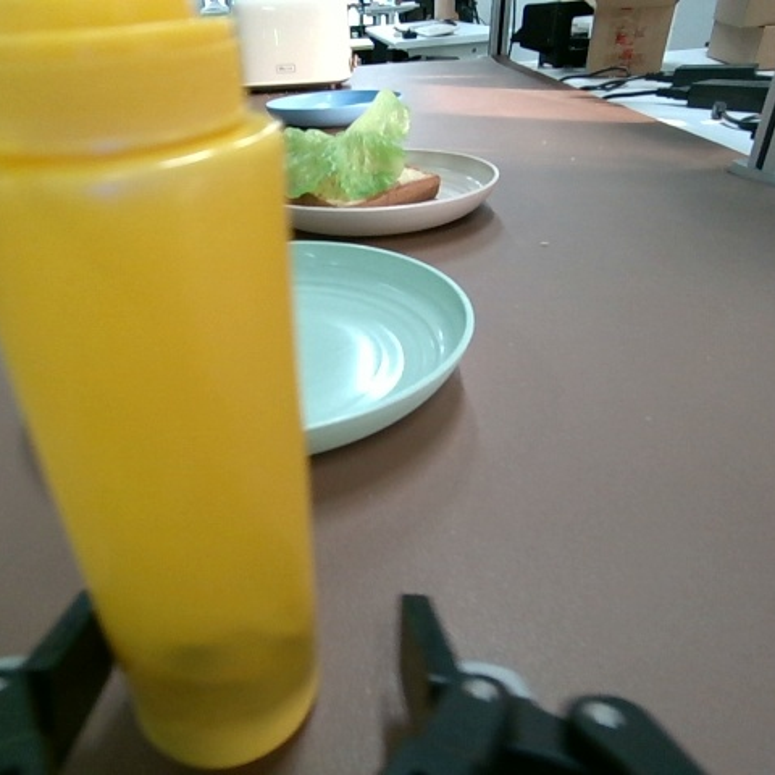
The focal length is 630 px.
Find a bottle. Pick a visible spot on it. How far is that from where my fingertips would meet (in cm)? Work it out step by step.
Where the fingertips would meet: at (261, 617), depth: about 16.4 cm
Bottle: at (113, 189), depth: about 7.2 cm
Ahead = object depth - fingertip depth = 7.2 - 16.4 = -9.2 cm
Right of the fingertips: about -1.1 cm
Down from the fingertips: about -8.3 cm
Distance = sqrt(ahead^2 + right^2 + down^2) = sqrt((-9.2)^2 + (-1.1)^2 + (-8.3)^2) = 12.4 cm
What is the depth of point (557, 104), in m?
0.881
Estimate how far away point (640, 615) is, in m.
0.171
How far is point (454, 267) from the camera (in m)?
0.396
